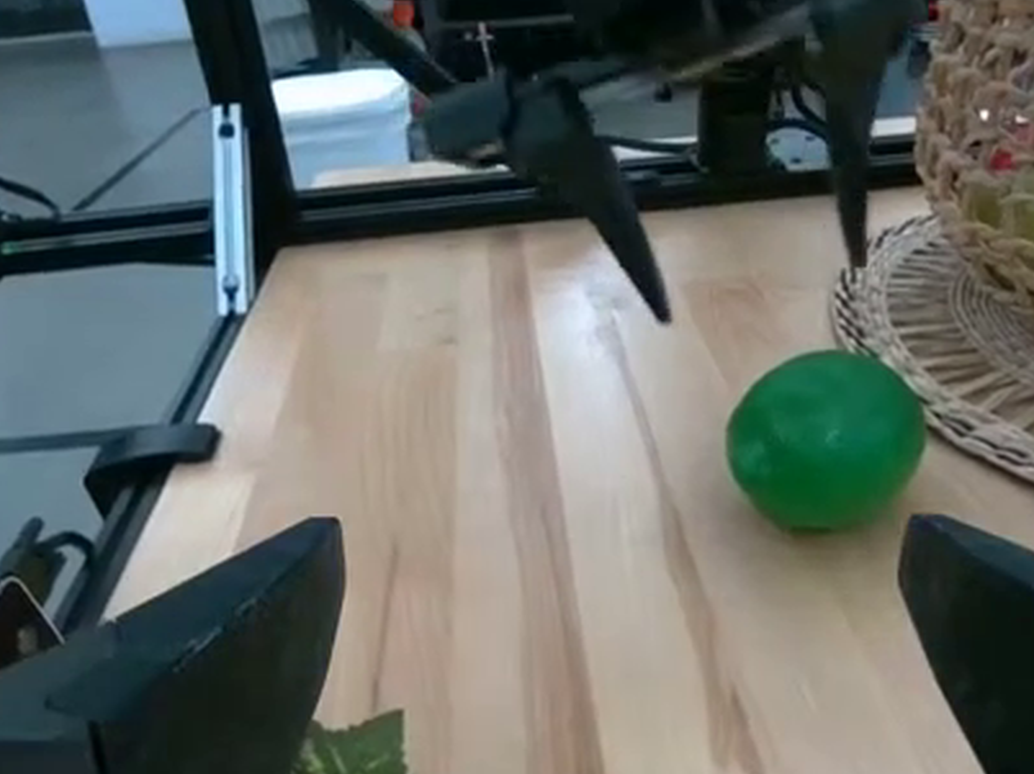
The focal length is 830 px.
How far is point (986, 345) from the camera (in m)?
0.426
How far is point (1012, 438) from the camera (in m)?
0.359
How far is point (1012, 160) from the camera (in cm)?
35.5
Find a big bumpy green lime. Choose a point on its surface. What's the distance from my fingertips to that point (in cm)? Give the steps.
Where the fingertips would meet: at (621, 547), depth ≈ 10.9 cm
Big bumpy green lime: at (826, 428), depth ≈ 30.1 cm
Ahead = object depth - fingertip depth = 30.1 - 10.9 = 19.2 cm
Right of the fingertips ≈ 9.3 cm
Down from the fingertips ≈ -1.0 cm
Straight-line distance = √(ahead² + right² + down²) = √(19.2² + 9.3² + (-1.0)²) = 21.4 cm
